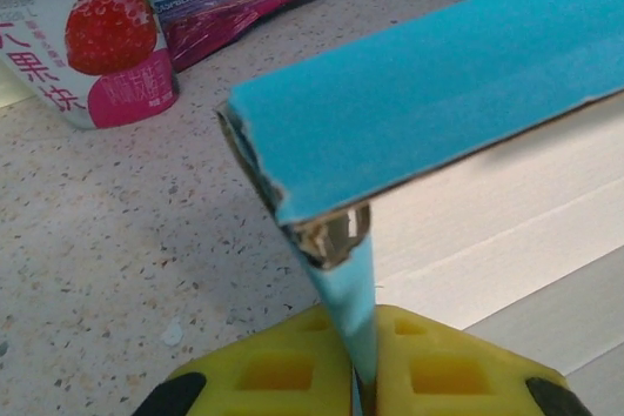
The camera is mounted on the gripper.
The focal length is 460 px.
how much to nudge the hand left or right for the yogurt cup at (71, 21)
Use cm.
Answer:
Left by 12.6 cm
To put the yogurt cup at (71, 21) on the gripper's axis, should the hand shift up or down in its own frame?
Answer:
Up
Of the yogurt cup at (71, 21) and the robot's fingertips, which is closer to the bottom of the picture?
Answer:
The robot's fingertips
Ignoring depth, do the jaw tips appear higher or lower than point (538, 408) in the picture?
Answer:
Higher
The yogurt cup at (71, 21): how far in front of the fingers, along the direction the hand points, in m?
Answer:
0.128 m
